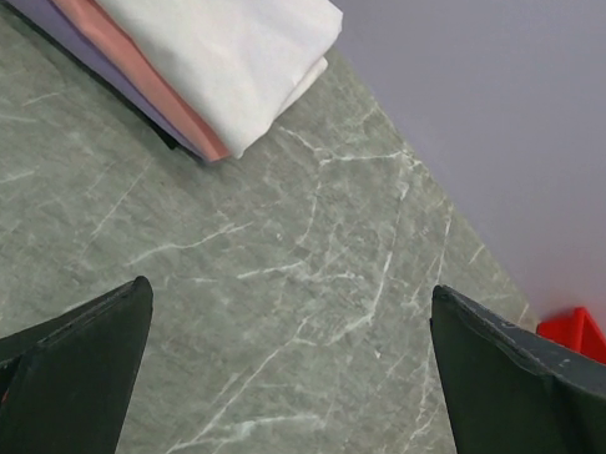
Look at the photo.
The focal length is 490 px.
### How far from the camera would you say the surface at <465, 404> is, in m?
0.114 meters

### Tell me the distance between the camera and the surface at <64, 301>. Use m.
0.344 meters

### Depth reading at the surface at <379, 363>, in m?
0.540 meters

